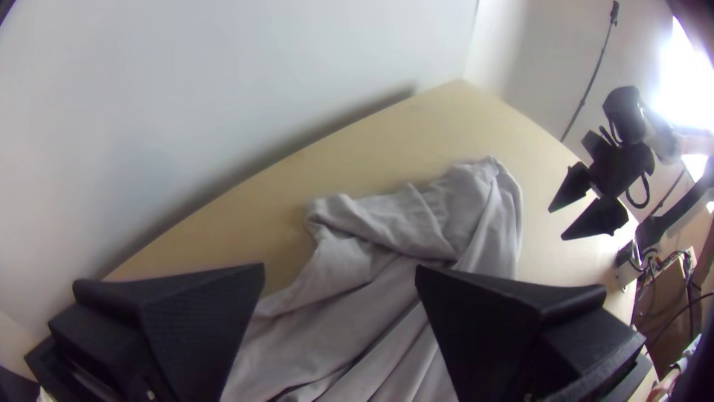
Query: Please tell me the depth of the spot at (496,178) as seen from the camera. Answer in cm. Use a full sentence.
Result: The camera is separated from the spot at (496,178) by 39.0 centimeters.
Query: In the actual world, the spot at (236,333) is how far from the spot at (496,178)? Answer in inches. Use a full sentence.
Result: A string stretched from the spot at (236,333) to the spot at (496,178) would measure 17.8 inches.
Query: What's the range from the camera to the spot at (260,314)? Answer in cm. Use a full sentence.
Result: The spot at (260,314) appears at a camera distance of 28.3 centimeters.
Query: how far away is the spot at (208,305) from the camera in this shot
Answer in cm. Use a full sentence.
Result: The spot at (208,305) lies at roughly 6.4 centimeters from the camera.
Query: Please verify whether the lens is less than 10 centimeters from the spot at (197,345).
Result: yes
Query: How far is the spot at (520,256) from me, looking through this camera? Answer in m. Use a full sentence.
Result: The z-distance from the camera to the spot at (520,256) is 0.327 meters.
